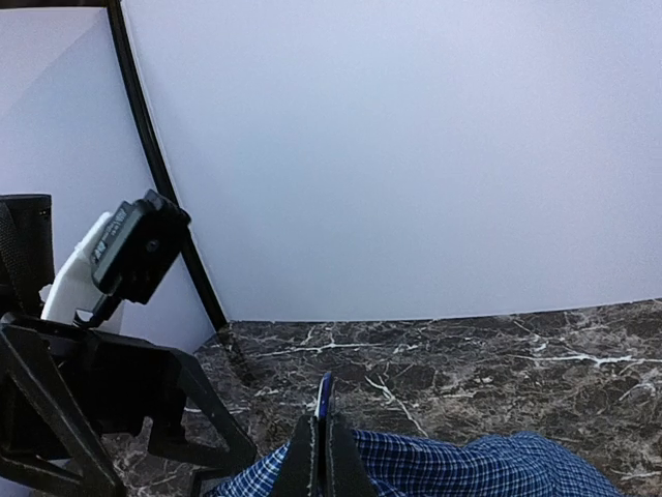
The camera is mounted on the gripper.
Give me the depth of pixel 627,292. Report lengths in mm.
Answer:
I'd say 448 mm.
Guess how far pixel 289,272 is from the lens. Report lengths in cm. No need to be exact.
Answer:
Around 77 cm.
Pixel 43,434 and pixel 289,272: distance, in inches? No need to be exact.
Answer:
Roughly 26 in.
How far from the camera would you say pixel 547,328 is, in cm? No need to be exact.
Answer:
48 cm, roughly.
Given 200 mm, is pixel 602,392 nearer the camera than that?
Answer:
No
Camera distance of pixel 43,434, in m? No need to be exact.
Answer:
About 0.12 m.
